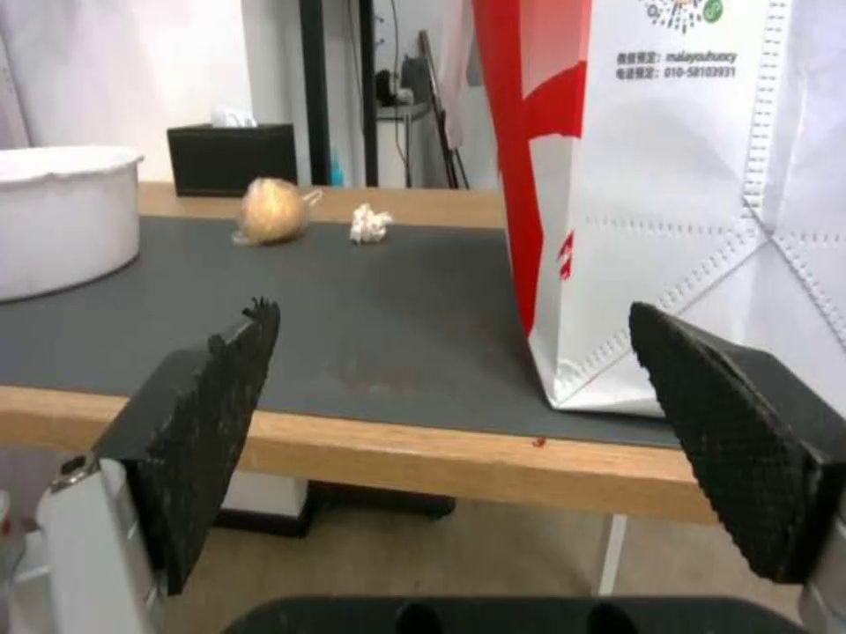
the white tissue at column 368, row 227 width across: 4.5 centimeters
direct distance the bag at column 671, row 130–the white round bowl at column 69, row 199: 52.6 centimeters
